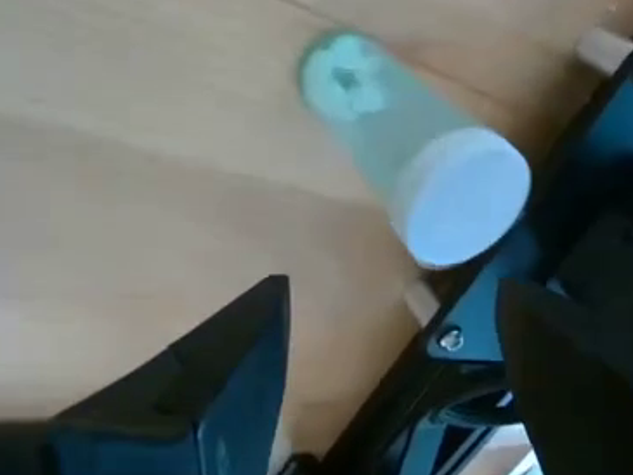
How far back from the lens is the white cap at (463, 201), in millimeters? about 102 mm
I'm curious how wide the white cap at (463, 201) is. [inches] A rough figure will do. about 1 in
